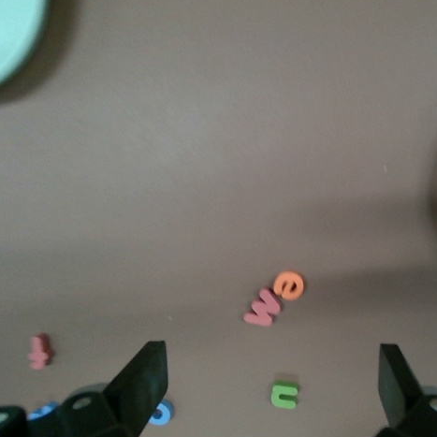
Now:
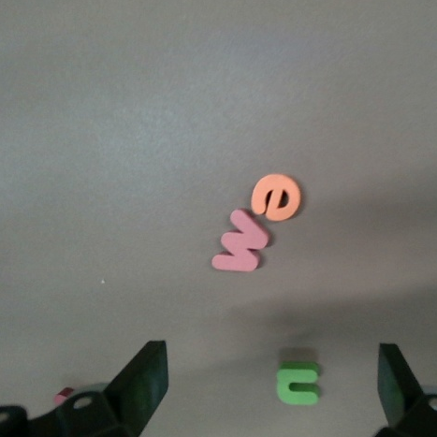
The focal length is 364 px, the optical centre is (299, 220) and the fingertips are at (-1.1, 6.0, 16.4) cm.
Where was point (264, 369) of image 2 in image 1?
[264, 384]
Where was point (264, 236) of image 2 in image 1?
[278, 305]
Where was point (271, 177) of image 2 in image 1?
[287, 272]
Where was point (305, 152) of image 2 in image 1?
[310, 261]
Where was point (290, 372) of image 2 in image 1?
[280, 388]
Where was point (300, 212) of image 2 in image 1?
[302, 295]
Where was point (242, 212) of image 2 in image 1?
[267, 290]
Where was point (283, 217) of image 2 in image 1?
[292, 298]
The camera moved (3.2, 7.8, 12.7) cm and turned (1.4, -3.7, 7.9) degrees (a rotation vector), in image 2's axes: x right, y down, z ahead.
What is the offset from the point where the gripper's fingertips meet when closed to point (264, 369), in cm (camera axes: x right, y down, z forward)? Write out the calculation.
Match in image 1: (264, 384)
Lens distortion: small
Corrected for the turn = (264, 384) rotated by (-1.4, 3.7, -7.9) degrees = (311, 396)
Parallax in x = 311 − 264 = 47 px
Pixels from centre = 311 − 299 = 12 px
Depth = (focal length × move right − pixels from centre × move ahead) ÷ parallax = (364 × 3.2 − 12 × 12.7) ÷ 47 = (1164.8 − 152.4) ÷ 47 = 1012.4 ÷ 47 = 21.5 cm
Right of the camera = (x − centre x) × depth ÷ focal length = (264 − 299) × 21.5 ÷ 364 = -2.1 cm
Down from the camera = (y − centre y) × depth ÷ focal length = (369 − 220) × 21.5 ÷ 364 = 8.8 cm
From the fingertips = (right, down, depth) − fingertips = (-2.1, 8.8, 21.5) − (-1.1, 6.0, 16.4) = (-1.0, 2.8, 5.1) cm
Between the fingers? no
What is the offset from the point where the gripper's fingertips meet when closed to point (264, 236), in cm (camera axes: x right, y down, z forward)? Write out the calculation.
Match in image 1: (278, 305)
Lens distortion: small
Corrected for the turn = (278, 305) rotated by (-1.4, 3.7, -7.9) degrees = (314, 315)
Parallax in y = 315 − 236 = 79 px
Pixels from centre = 315 − 220 = 95 px
Depth = (focal length × move down − pixels from centre × move ahead) ÷ parallax = (364 × 7.8 − 95 × 12.7) ÷ 79 = (2839.2 − 1206.5) ÷ 79 = 1632.7 ÷ 79 = 20.7 cm
Right of the camera = (x − centre x) × depth ÷ focal length = (264 − 299) × 20.7 ÷ 364 = -2.0 cm
Down from the camera = (y − centre y) × depth ÷ focal length = (236 − 220) × 20.7 ÷ 364 = 0.9 cm
From the fingertips = (right, down, depth) − fingertips = (-2.0, 0.9, 20.7) − (-1.1, 6.0, 16.4) = (-0.9, -5.1, 4.3) cm
Between the fingers? no
